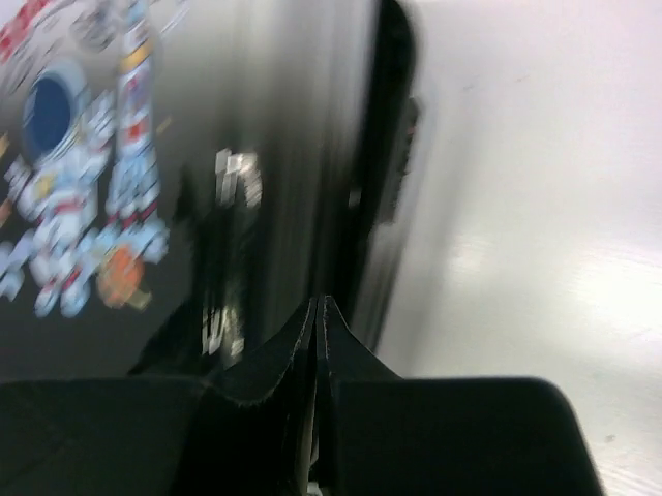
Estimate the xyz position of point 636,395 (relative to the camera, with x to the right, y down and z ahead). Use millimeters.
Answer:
(224, 107, 299)

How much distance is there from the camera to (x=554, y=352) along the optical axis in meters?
0.326

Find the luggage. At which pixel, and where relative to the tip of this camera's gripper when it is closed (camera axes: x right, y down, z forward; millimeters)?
(207, 155), offset (-62, -70, 68)

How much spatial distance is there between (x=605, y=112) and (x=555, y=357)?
0.654ft

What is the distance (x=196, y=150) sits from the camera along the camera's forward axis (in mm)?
222

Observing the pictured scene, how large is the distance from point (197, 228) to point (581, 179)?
0.297m

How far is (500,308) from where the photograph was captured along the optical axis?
0.349 m

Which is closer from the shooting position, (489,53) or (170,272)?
(170,272)

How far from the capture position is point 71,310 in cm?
26.3

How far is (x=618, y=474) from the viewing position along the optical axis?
0.299m

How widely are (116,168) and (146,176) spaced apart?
2.9 cm

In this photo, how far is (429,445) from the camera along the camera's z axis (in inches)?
1.19

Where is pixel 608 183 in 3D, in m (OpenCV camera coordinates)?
(0.216, -0.053, 0.317)

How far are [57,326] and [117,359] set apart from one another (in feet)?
0.208

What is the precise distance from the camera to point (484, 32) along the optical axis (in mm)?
371

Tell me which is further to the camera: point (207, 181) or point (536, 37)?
point (536, 37)

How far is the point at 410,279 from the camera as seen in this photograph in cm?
38.9
